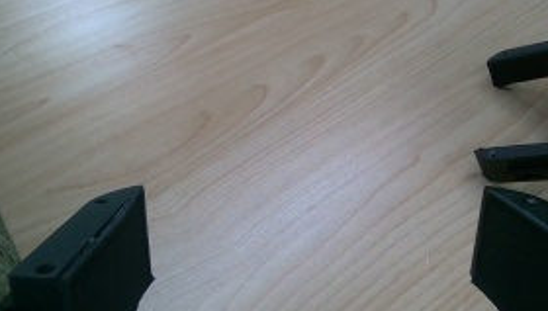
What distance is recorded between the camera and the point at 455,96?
0.29 metres

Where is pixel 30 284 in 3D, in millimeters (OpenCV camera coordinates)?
(-37, 20, 63)

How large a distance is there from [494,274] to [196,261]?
0.15 m

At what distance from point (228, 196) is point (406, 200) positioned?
0.10 metres

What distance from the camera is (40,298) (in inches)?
2.51

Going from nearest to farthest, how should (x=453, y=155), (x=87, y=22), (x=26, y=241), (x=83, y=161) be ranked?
(x=26, y=241)
(x=83, y=161)
(x=453, y=155)
(x=87, y=22)

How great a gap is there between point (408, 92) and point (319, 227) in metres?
0.12

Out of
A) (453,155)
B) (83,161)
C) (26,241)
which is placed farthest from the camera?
(453,155)

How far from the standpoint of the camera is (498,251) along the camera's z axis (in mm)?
89

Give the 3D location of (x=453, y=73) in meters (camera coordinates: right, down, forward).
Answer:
(0.125, -0.057, 0.301)

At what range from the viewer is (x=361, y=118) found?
27.0cm

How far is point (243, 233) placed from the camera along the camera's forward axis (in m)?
0.22

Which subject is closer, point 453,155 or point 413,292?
point 413,292

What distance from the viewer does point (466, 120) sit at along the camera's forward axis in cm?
27.9

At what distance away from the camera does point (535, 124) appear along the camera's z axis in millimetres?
283

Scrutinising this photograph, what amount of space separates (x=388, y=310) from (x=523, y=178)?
0.11 metres

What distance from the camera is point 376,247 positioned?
0.736 ft

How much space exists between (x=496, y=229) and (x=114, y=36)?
0.26 m

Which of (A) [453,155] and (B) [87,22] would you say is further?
(B) [87,22]

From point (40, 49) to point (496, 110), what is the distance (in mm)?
299

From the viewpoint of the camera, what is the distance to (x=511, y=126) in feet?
0.92

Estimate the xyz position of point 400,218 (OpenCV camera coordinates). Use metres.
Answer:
(0.071, 0.035, 0.235)
